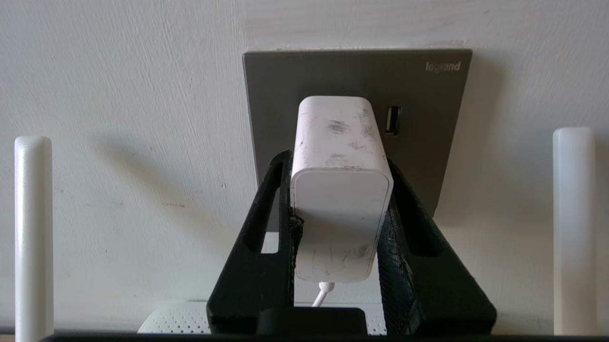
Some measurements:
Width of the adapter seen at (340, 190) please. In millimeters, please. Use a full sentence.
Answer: From the image, the width of the adapter seen at (340, 190) is estimated at 29 mm.
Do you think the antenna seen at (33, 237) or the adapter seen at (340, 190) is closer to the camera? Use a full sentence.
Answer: Between the adapter seen at (340, 190) and the antenna seen at (33, 237), the nearer to the camera turns out to be the adapter.
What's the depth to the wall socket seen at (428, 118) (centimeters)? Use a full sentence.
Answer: From the viewpoint of this photo, the wall socket seen at (428, 118) is 12.3 cm away.
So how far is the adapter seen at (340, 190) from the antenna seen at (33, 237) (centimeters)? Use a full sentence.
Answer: As the crow flies, the adapter seen at (340, 190) to the antenna seen at (33, 237) is 13.6 cm.
